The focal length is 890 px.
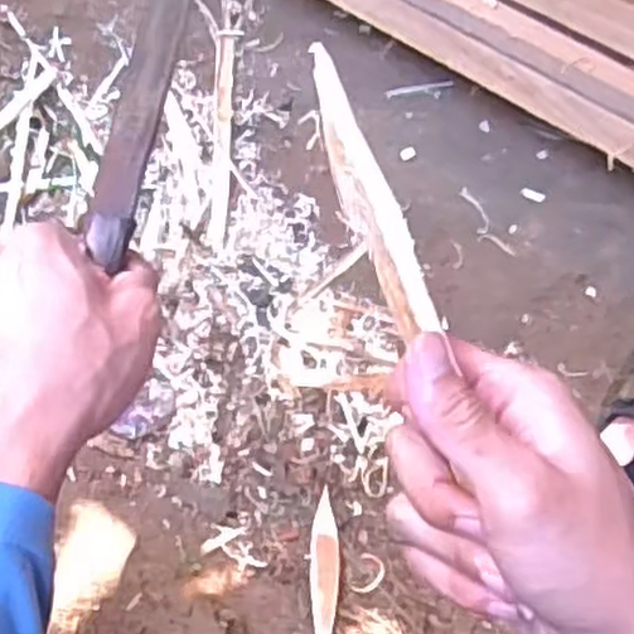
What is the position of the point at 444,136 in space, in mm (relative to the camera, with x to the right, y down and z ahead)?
(115, -164, 816)

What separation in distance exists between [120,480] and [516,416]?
527 millimetres

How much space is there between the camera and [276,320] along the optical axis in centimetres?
84.0

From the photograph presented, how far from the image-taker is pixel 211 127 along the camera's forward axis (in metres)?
0.87

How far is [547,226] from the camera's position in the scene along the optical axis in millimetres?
808

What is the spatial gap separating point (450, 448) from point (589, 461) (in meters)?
0.05

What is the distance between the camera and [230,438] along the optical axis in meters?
0.82

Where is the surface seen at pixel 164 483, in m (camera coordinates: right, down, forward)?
(-0.137, 0.149, 0.792)

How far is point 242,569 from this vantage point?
2.556ft

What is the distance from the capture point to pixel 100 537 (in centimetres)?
73.1

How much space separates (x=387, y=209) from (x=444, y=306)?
20.28 inches

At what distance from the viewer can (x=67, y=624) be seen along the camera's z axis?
27.22 inches

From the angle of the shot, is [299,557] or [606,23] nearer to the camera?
[606,23]

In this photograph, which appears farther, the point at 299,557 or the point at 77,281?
the point at 299,557

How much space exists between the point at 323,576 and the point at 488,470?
0.52 metres

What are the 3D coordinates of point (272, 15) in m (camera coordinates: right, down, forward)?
(-0.043, -0.291, 0.846)

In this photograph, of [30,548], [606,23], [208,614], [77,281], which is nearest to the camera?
[30,548]

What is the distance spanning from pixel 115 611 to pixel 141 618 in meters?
0.02

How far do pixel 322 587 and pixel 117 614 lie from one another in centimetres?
17.9

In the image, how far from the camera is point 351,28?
2.713 ft

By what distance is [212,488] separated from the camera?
0.80 m

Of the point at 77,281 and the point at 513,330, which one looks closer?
the point at 77,281

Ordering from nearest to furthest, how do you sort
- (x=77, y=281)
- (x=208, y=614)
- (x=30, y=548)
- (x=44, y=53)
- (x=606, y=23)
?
(x=30, y=548), (x=77, y=281), (x=606, y=23), (x=208, y=614), (x=44, y=53)
